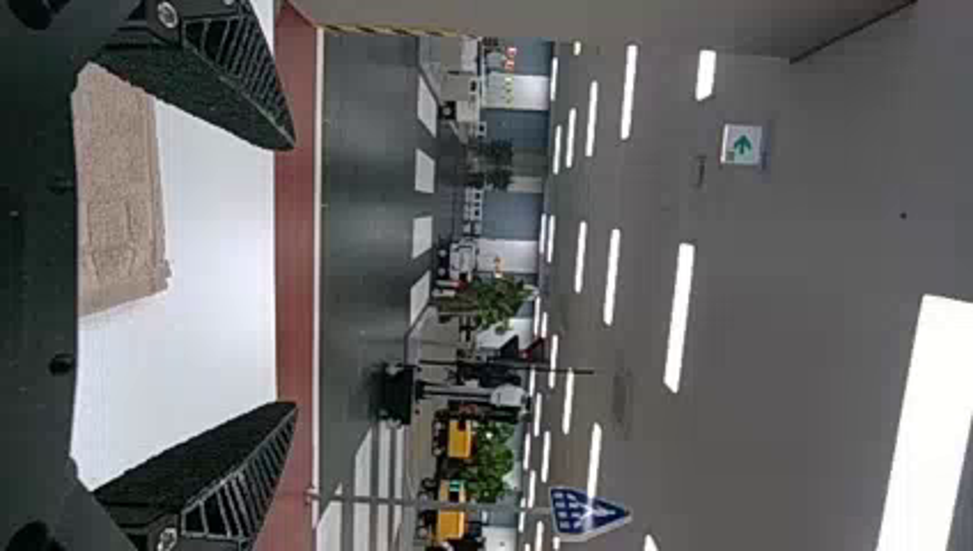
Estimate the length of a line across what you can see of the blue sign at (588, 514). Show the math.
Real size: about 48.2 cm
Edges: (551, 514), (629, 514)
Size in the image = 629 - 551 = 78 px
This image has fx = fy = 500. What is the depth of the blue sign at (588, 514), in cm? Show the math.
Distance from the camera = focal length * real size / size in the image = 500 * 48.2 / 78 = 309.0 cm
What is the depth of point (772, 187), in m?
2.913
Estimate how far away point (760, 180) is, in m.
3.051
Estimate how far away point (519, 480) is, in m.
13.031
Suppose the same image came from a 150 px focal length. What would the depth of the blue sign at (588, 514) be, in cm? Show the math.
Distance from the camera = focal length * real size / size in the image = 150 * 48.2 / 78 = 92.7 cm
